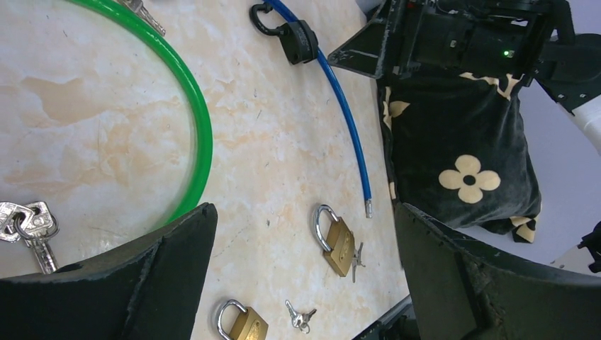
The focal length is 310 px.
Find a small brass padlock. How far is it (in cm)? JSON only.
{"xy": [249, 319], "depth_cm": 26.1}
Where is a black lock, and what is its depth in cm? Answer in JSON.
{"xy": [295, 33], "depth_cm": 40.1}
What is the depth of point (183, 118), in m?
0.26
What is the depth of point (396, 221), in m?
0.15
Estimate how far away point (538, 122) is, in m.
0.75
